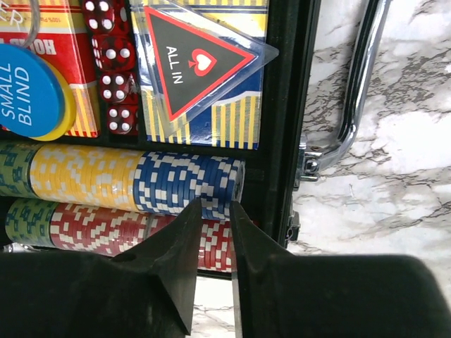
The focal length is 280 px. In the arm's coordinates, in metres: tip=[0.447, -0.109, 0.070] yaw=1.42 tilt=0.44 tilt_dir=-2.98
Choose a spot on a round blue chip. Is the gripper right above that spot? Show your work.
Round blue chip: at (32, 98)
Spot straight below the gripper: (217, 202)
Offset right in the picture: about -0.102 m
Offset up in the picture: about 0.054 m
Picture right, in the arm's axes = (cos(yaw), sin(yaw)) = (cos(1.42), sin(1.42)) = (0.150, 0.989)
Picture up, in the arm's axes = (-sin(yaw), cos(yaw)) = (-0.989, 0.150)
Move = offset right * picture right + offset up * picture up = -0.102 * (0.150, 0.989) + 0.054 * (-0.989, 0.150) = (-0.069, -0.093) m
Target = tip + move = (0.447, -0.109) + (-0.069, -0.093) = (0.378, -0.202) m
Distance to move = sqrt((-0.069)^2 + (-0.093)^2) = 0.116 m
Lined up (within 0.02 m)? 0.116 >= 0.02, so no
